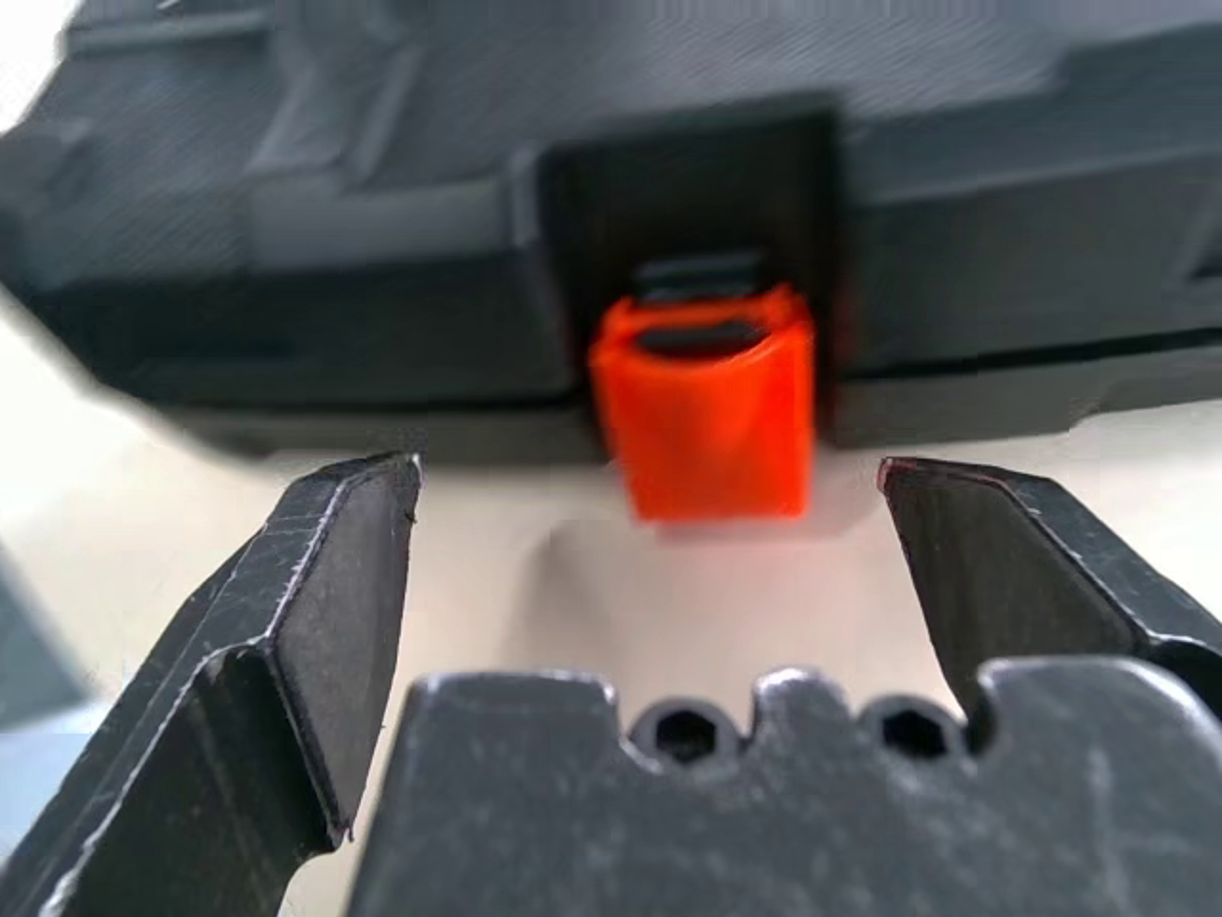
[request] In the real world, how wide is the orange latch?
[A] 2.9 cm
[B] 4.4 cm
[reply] A
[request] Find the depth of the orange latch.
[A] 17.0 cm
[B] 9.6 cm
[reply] B
